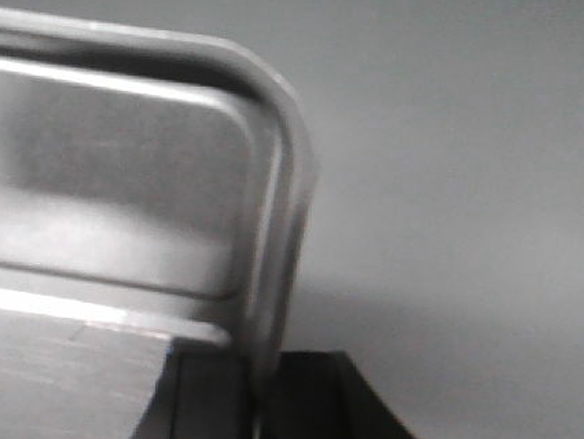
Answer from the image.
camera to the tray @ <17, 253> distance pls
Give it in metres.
approx. 0.127 m
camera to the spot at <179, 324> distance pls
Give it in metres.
approx. 0.123 m
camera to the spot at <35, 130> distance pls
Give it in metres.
approx. 0.112 m
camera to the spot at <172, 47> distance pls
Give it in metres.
approx. 0.106 m
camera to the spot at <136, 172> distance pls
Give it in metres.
approx. 0.114 m
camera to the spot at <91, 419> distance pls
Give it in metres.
approx. 0.139 m
